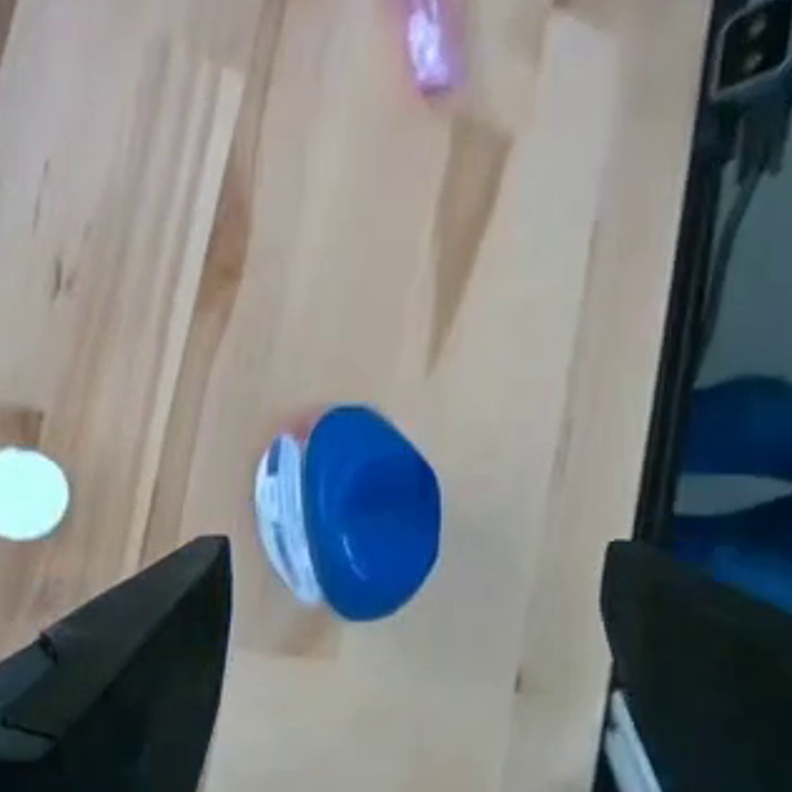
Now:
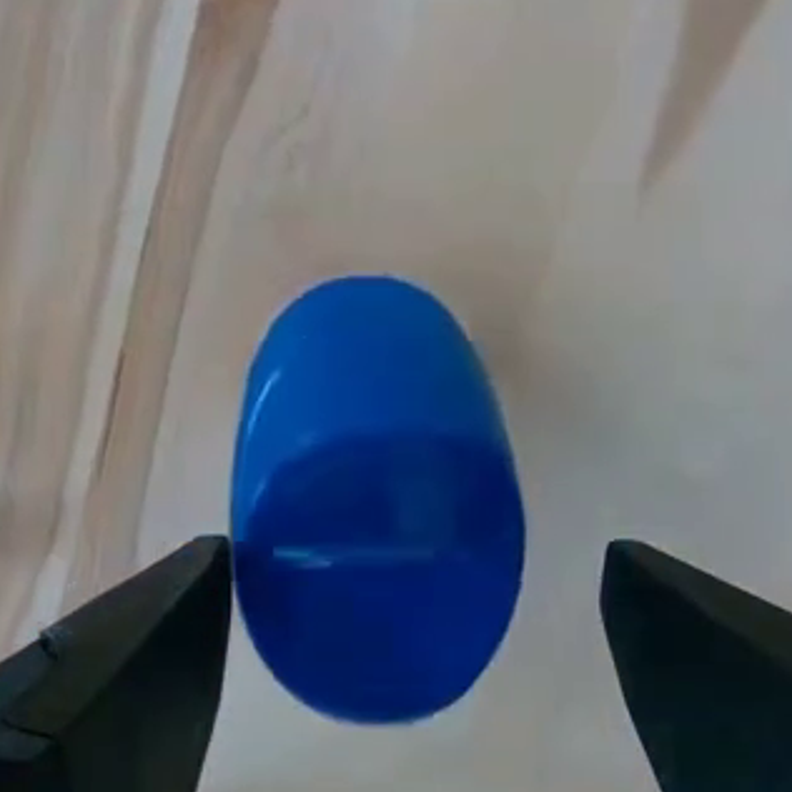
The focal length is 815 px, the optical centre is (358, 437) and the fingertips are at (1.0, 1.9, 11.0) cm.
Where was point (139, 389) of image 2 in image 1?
[166, 507]
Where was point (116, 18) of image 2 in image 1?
[152, 291]
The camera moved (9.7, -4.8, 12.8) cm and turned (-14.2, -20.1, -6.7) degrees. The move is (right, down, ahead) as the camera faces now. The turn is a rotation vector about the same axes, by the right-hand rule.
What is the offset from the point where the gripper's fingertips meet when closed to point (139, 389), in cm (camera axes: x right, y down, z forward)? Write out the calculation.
Match in image 1: (166, 507)
Lens distortion: small
Corrected for the turn = (166, 507) rotated by (14.2, 20.1, 6.7) degrees = (461, 297)
Parallax in x = 461 - 139 = 322 px
Pixels from centre = 461 - 358 = 103 px
Depth = (focal length * move right - pixels from centre * move ahead) / parallax = (815 * 9.7 - 103 * 12.8) / 322 = (7905.5 - 1318.4) / 322 = 6587.1 / 322 = 20.5 cm
Right of the camera = (x - centre x) * depth / focal length = (139 - 358) * 20.5 / 815 = -5.5 cm
Down from the camera = (y - centre y) * depth / focal length = (389 - 437) * 20.5 / 815 = -1.2 cm
Offset = (right, down, depth) - fingertips = (-5.5, -1.2, 20.5) - (1.0, 1.9, 11.0) = (-6.5, -3.1, 9.5) cm
Between the fingers? no
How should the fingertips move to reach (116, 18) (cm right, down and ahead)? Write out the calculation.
Match in image 1: (152, 291)
Lens distortion: small
Corrected for the turn = (152, 291) rotated by (14.2, 20.1, 6.7) degrees = (471, 65)
Parallax in x = 471 - 116 = 355 px
Pixels from centre = 471 - 358 = 113 px
Depth = (focal length * move right - pixels from centre * move ahead) / parallax = (815 * 9.7 - 113 * 12.8) / 355 = (7905.5 - 1446.4) / 355 = 6459.1 / 355 = 18.2 cm
Right of the camera ~ -5.5 cm
Down from the camera ~ -9.5 cm
Offset = (right, down, depth) - fingertips = (-5.5, -9.5, 18.2) - (1.0, 1.9, 11.0) = (-6.5, -11.4, 7.2) cm
Between the fingers? no
